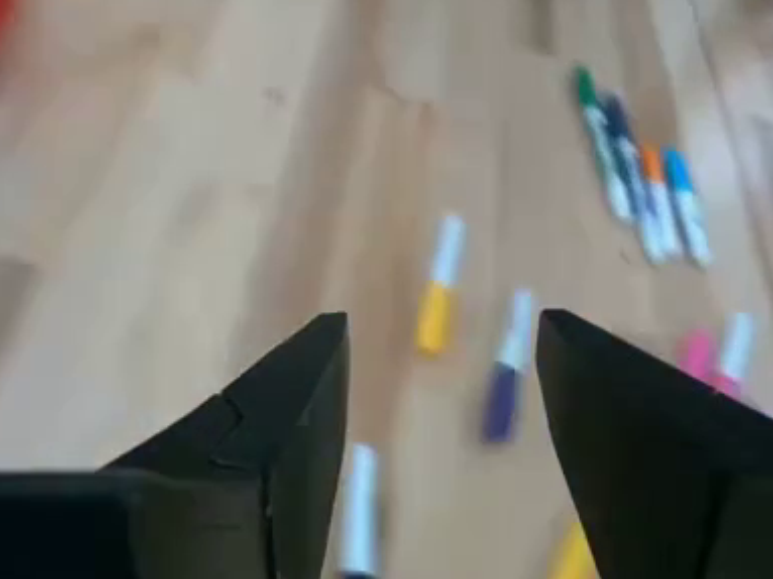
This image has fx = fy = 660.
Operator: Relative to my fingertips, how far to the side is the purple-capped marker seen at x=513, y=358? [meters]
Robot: 0.049 meters right, approximately.
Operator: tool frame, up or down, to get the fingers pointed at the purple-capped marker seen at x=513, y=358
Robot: You'd move down.
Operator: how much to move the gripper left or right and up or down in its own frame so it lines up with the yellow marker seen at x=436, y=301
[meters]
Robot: It's 0.013 meters right and 0.090 meters down in the gripper's frame.
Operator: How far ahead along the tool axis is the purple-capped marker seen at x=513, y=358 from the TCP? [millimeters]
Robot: It's 180 millimeters.
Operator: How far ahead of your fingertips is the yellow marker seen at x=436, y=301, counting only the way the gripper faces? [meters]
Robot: It's 0.199 meters.
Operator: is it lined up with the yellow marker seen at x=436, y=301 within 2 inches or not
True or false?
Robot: False
